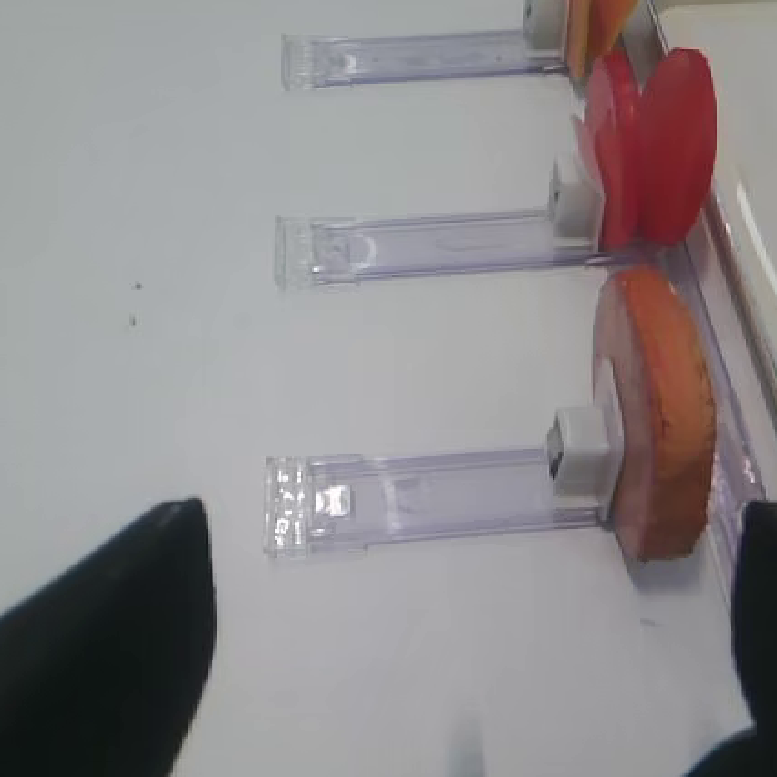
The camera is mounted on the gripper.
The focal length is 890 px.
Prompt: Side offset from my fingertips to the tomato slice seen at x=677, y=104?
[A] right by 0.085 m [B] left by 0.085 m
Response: [A] right by 0.085 m

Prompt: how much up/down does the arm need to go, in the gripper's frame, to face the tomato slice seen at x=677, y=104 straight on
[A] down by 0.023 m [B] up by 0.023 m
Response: [B] up by 0.023 m

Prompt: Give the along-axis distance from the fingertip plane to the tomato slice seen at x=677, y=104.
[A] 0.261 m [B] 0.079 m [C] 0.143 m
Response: [A] 0.261 m

